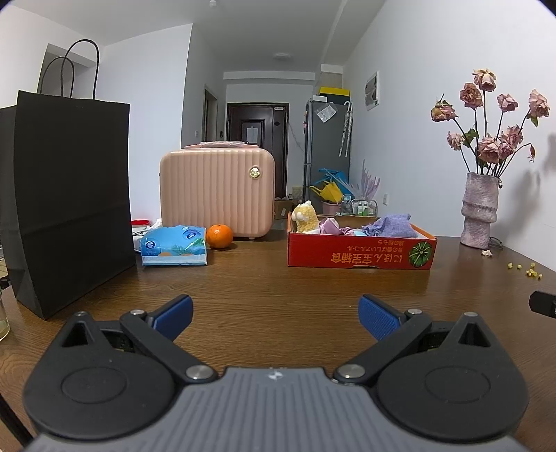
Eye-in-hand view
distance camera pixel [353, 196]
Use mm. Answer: 2592 millimeters
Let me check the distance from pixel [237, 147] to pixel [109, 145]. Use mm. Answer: 362 millimeters
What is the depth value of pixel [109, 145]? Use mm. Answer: 373 millimeters
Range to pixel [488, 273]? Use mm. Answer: 472 millimeters
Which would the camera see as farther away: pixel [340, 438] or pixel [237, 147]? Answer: pixel [237, 147]
